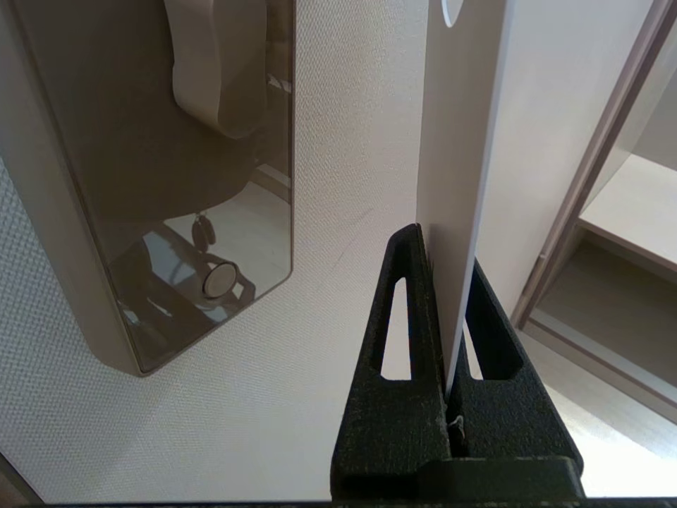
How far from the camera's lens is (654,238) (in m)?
0.943

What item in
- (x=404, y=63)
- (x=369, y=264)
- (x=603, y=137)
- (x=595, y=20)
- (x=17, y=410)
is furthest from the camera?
(x=603, y=137)

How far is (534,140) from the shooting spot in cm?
51.6

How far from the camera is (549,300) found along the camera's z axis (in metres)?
1.228

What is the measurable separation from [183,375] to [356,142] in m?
0.135

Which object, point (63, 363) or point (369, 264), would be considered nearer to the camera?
point (63, 363)

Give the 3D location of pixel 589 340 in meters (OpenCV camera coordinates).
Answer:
(0.650, 0.225, 1.131)

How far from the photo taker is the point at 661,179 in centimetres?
110.5

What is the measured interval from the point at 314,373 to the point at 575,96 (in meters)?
0.502

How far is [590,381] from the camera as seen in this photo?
1097 millimetres

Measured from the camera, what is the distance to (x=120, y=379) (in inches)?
7.21

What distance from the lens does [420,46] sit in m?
0.231

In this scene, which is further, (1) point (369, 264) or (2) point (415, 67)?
(1) point (369, 264)

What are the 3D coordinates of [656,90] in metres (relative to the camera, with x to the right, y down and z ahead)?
(0.712, -0.367, 0.967)

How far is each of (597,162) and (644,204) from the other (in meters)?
0.268

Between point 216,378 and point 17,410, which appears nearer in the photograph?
point 17,410

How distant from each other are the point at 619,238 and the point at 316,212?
93.4 centimetres

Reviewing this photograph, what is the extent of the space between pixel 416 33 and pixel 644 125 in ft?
3.952

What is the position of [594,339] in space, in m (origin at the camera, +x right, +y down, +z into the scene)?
(0.661, 0.223, 1.131)

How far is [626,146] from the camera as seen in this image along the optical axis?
1.027 m

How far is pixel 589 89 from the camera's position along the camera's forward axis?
2.045ft

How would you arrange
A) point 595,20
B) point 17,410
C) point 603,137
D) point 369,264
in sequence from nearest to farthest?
point 17,410, point 369,264, point 595,20, point 603,137
